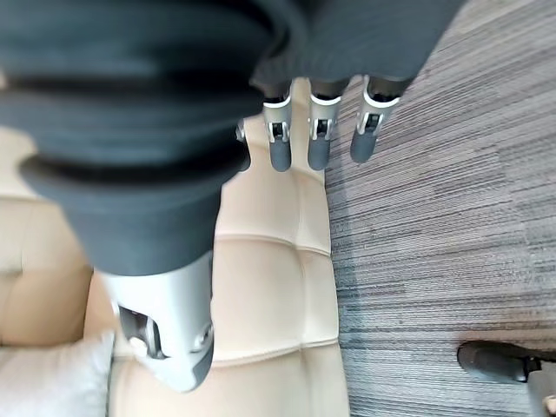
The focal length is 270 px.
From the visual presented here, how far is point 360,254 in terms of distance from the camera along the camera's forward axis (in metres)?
0.694

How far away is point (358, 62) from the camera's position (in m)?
0.071

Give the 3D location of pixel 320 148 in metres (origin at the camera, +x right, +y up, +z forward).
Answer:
(0.035, 0.046, 0.175)

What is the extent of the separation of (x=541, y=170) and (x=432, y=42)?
0.656 m

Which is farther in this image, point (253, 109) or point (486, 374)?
point (486, 374)

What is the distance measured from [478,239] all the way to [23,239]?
105.5 cm

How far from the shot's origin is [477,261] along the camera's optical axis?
0.555 metres

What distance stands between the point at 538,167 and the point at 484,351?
36.0 cm

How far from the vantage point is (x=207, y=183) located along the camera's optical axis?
0.185 feet

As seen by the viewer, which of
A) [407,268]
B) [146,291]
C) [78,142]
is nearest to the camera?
[78,142]

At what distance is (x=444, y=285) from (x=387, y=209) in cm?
20.4

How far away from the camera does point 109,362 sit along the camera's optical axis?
1.683ft

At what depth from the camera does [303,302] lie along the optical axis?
52.3 centimetres

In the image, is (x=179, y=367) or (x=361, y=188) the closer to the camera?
(x=179, y=367)

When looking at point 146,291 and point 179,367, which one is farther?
point 179,367

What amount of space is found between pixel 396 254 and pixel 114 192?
0.690m

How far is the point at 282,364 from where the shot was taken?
1.383ft

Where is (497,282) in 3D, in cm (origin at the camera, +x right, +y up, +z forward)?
(45.1, -12.0, 53.3)

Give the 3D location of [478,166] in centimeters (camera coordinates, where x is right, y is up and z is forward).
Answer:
(44.5, 11.4, 57.5)

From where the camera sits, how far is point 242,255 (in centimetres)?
45.1

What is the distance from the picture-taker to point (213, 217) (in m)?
0.069

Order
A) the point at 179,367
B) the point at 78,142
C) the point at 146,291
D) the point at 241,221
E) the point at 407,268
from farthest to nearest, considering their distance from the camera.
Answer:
1. the point at 407,268
2. the point at 241,221
3. the point at 179,367
4. the point at 146,291
5. the point at 78,142

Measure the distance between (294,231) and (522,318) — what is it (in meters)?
0.451
